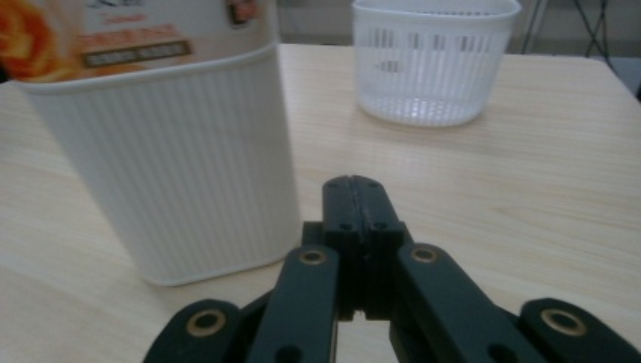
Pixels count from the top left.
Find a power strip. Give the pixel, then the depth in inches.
This photo doesn't show any power strip.

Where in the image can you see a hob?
I don't see the hob anywhere in the frame.

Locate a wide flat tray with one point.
I can't tell, because I don't see any wide flat tray.

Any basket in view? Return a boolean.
true

